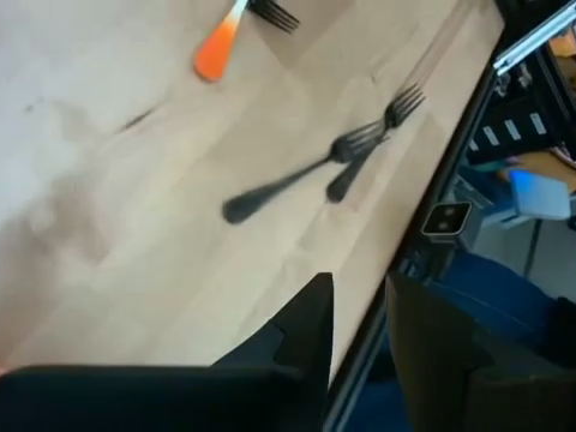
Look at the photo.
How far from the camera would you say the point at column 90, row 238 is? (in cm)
22
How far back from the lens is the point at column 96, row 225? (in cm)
23
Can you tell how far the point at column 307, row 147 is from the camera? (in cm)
32
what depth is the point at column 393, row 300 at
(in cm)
9
